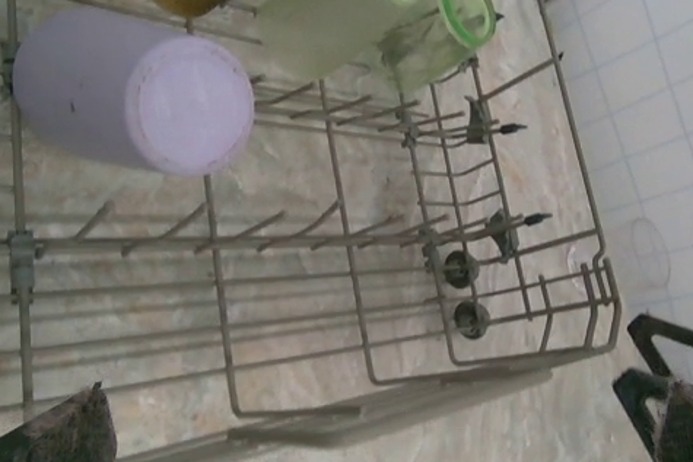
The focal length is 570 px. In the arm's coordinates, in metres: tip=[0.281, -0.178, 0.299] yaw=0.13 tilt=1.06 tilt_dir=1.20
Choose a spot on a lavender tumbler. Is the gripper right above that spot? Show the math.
Lavender tumbler: at (114, 88)
Where the gripper would land: (32, 446)
Offset right in the picture ≈ -0.024 m, after correcting for the viewing angle (in raw pixels, the point is right of the landing spot)
Offset up in the picture ≈ 0.134 m
Picture right, in the arm's axes = (cos(yaw), sin(yaw)) = (cos(0.13), sin(0.13)) = (0.992, 0.130)
Picture up, in the arm's axes = (-sin(yaw), cos(yaw)) = (-0.130, 0.992)
Move = offset right · picture right + offset up · picture up = -0.024 · (0.992, 0.130) + 0.134 · (-0.130, 0.992) = (-0.041, 0.130) m
Target = tip + move = (0.281, -0.178) + (-0.041, 0.130) = (0.240, -0.048) m
Distance to move = √((-0.041)² + 0.130²) = 0.136 m
Lined up (within 0.02 m)? 0.136 ≥ 0.02, so no
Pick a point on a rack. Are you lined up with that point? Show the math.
Rack: at (380, 295)
Where the gripper would land: (32, 446)
Offset right in the picture ≈ 0.239 m
Offset up in the picture ≈ 0.123 m
Picture right, in the arm's axes = (cos(yaw), sin(yaw)) = (cos(0.13), sin(0.13)) = (0.992, 0.130)
Picture up, in the arm's axes = (-sin(yaw), cos(yaw)) = (-0.130, 0.992)
Move = offset right · picture right + offset up · picture up = 0.239 · (0.992, 0.130) + 0.123 · (-0.130, 0.992) = (0.221, 0.153) m
Target = tip + move = (0.281, -0.178) + (0.221, 0.153) = (0.502, -0.025) m
Distance to move = √(0.221² + 0.153²) = 0.269 m
Lined up (within 0.02 m)? 0.269 ≥ 0.02, so no
